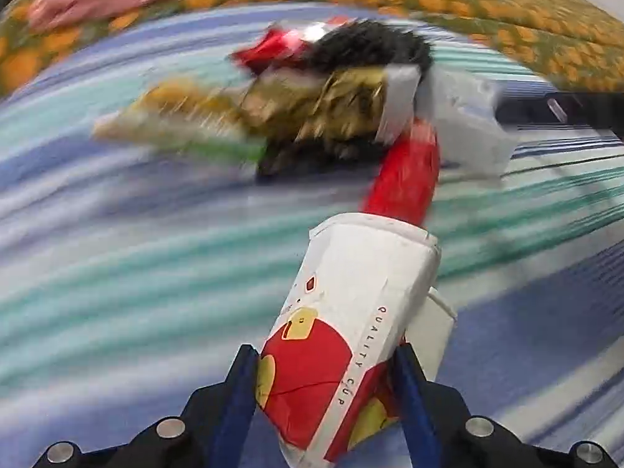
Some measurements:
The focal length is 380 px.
> Suppose the striped cloth located at (66, 284) gets bumped leftward in the photo. Does that move it toward the centre?
No.
> The striped cloth located at (66, 284) never gets reached by a sideways scan starting at the image centre if the scan goes which way, right or left?
Right.
